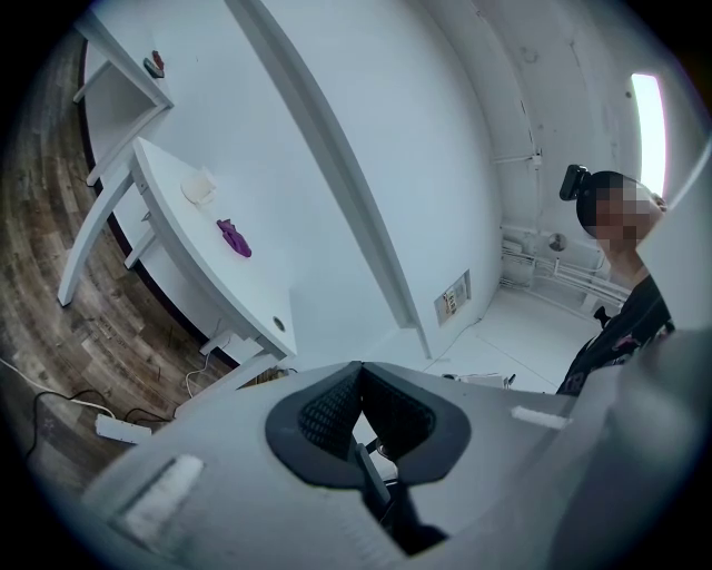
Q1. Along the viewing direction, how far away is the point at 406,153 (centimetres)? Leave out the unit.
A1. 89.7

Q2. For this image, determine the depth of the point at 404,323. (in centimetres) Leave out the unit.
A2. 155.9

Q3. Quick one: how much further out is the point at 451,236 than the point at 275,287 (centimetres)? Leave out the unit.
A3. 50.0

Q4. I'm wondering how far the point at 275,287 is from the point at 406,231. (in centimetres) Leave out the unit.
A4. 86.3

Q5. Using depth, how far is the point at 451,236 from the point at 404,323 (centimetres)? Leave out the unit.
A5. 89.1

